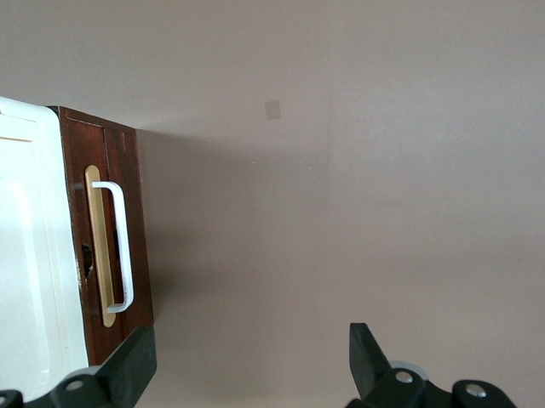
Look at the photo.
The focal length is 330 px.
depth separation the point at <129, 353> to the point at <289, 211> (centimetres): 45
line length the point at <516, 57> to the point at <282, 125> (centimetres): 40
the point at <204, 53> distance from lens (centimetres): 54
